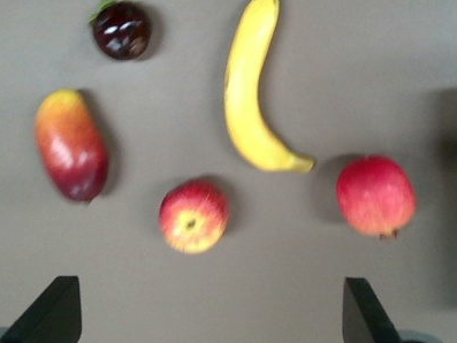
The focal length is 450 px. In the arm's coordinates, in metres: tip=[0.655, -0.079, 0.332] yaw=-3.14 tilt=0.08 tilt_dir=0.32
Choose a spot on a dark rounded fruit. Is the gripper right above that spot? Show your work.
Dark rounded fruit: at (122, 24)
Where the gripper would land: (251, 159)
Gap right in the picture: about -0.123 m
Gap up in the picture: about 0.137 m
Picture right, in the arm's axes = (cos(yaw), sin(yaw)) = (cos(-3.14), sin(-3.14)) = (-1.000, -0.002)
Picture up, in the arm's axes = (-sin(yaw), cos(yaw)) = (0.002, -1.000)
Move = gap right * picture right + gap up * picture up = -0.123 * (-1.000, -0.002) + 0.137 * (0.002, -1.000) = (0.123, -0.137) m
Target = tip + move = (0.655, -0.079) + (0.123, -0.137) = (0.778, -0.216) m
Length of the move = sqrt(0.123^2 + (-0.137)^2) = 0.184 m
Lined up (within 0.02 m)? 0.184 >= 0.02, so no
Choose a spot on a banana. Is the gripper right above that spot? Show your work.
Banana: at (260, 147)
Where the gripper would land: (251, 159)
Gap right in the picture: about 0.009 m
Gap up in the picture: about 0.012 m
Picture right, in the arm's axes = (cos(yaw), sin(yaw)) = (cos(-3.14), sin(-3.14)) = (-1.000, -0.002)
Picture up, in the arm's axes = (-sin(yaw), cos(yaw)) = (0.002, -1.000)
Move = gap right * picture right + gap up * picture up = 0.009 * (-1.000, -0.002) + 0.012 * (0.002, -1.000) = (-0.009, -0.012) m
Target = tip + move = (0.655, -0.079) + (-0.009, -0.012) = (0.646, -0.091) m
Length of the move = sqrt((-0.009)^2 + (-0.012)^2) = 0.015 m
Lined up (within 0.02 m)? 0.015 < 0.02, so yes
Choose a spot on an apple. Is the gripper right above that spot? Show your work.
Apple: at (193, 211)
Where the gripper would land: (251, 159)
Gap right in the picture: about -0.057 m
Gap up in the picture: about -0.047 m
Picture right, in the arm's axes = (cos(yaw), sin(yaw)) = (cos(-3.14), sin(-3.14)) = (-1.000, -0.002)
Picture up, in the arm's axes = (-sin(yaw), cos(yaw)) = (0.002, -1.000)
Move = gap right * picture right + gap up * picture up = -0.057 * (-1.000, -0.002) + (-0.047) * (0.002, -1.000) = (0.057, 0.047) m
Target = tip + move = (0.655, -0.079) + (0.057, 0.047) = (0.712, -0.032) m
Length of the move = sqrt(0.057^2 + 0.047^2) = 0.074 m
Lined up (within 0.02 m)? 0.074 >= 0.02, so no
